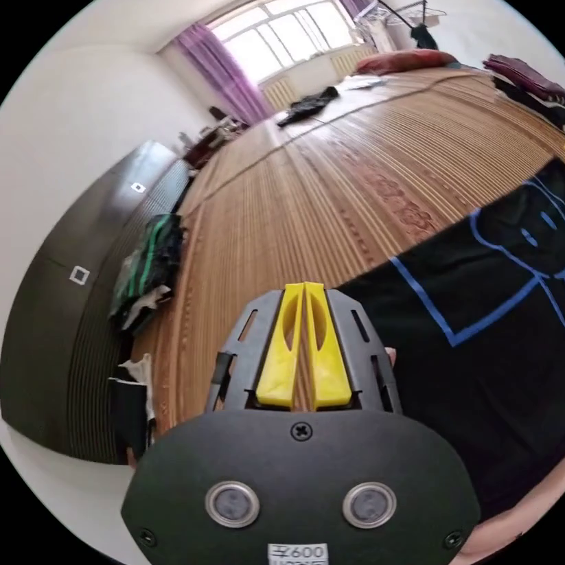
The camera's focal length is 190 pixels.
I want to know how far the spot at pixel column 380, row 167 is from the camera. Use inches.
19 in.

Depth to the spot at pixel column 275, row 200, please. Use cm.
67 cm.

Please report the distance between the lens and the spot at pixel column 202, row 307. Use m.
0.61 m.

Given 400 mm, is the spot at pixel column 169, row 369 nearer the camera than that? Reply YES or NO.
NO.

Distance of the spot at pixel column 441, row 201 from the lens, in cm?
33 cm.

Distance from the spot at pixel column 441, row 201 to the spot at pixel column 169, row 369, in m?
0.93 m.

